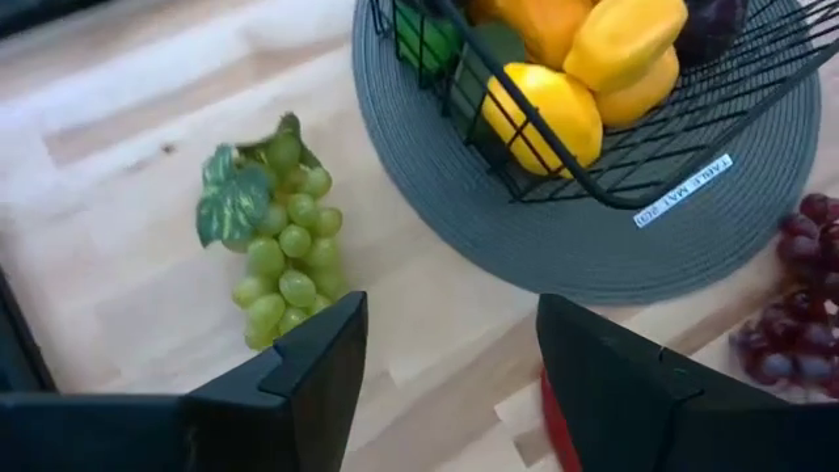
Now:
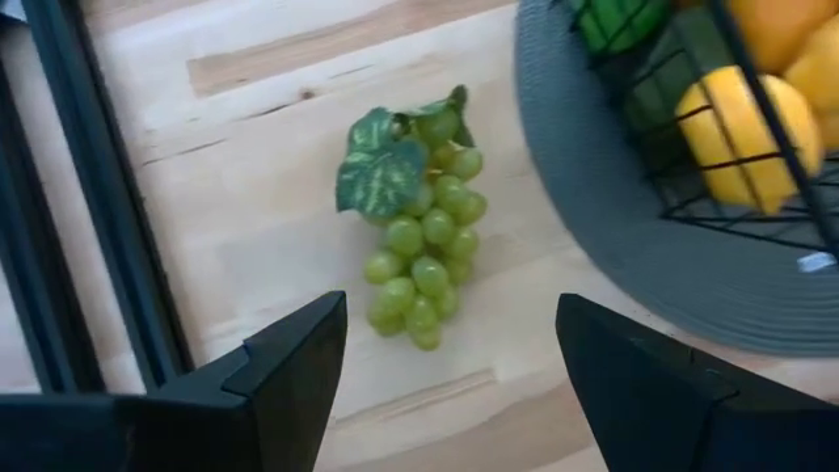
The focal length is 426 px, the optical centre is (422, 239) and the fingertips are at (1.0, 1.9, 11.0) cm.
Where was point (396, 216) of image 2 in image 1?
[253, 239]
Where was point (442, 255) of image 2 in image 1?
[305, 266]
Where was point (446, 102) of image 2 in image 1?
[283, 131]
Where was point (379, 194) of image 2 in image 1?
[232, 220]
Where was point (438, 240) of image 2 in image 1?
[296, 253]
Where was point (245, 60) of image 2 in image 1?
[103, 127]
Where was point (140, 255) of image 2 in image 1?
[8, 335]
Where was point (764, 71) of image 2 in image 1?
[550, 67]
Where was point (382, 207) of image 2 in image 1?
[236, 232]
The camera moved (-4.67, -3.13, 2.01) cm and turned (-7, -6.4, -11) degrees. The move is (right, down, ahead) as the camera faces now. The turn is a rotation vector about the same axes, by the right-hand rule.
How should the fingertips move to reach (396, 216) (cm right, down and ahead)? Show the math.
Same point in image 1: (253, 239)
Lens distortion: small
With the camera's turn undone = (253, 239) rotated by (7, 6.4, 11) degrees = (312, 161)
Disparity in x = 312 - 396 = -84 px
Pixels from centre = 312 - 422 = -110 px
Depth = (focal length × move right - pixels from centre × move ahead) / disparity = (426 × (-4.67) - (-110) × 2.01) / (-84) = (-1989.42 - (-221.1)) / (-84) = -1768.32 / (-84) = 21.1 cm
Right of the camera = (x - centre x) × depth / focal length = (396 - 422) × 21.1 / 426 = -1.3 cm
Down from the camera = (y - centre y) × depth / focal length = (216 - 239) × 21.1 / 426 = -1.1 cm
From the fingertips = (right, down, depth) - fingertips = (-1.3, -1.1, 21.1) - (1.0, 1.9, 11.0) = (-2.3, -3.0, 10.1) cm
Between the fingers? no
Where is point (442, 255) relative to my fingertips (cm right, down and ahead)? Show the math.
Same point in image 1: (305, 266)
Lens distortion: small
With the camera's turn undone = (305, 266) rotated by (7, 6.4, 11) degrees = (356, 196)
Disparity in x = 356 - 442 = -86 px
Pixels from centre = 356 - 422 = -66 px
Depth = (focal length × move right - pixels from centre × move ahead) / disparity = (426 × (-4.67) - (-66) × 2.01) / (-86) = (-1989.42 - (-132.66)) / (-86) = -1856.76 / (-86) = 21.6 cm
Right of the camera = (x - centre x) × depth / focal length = (442 - 422) × 21.6 / 426 = 1.0 cm
Down from the camera = (y - centre y) × depth / focal length = (255 - 239) × 21.6 / 426 = 0.8 cm
From the fingertips = (right, down, depth) - fingertips = (1.0, 0.8, 21.6) - (1.0, 1.9, 11.0) = (0.0, -1.1, 10.6) cm
Between the fingers? no
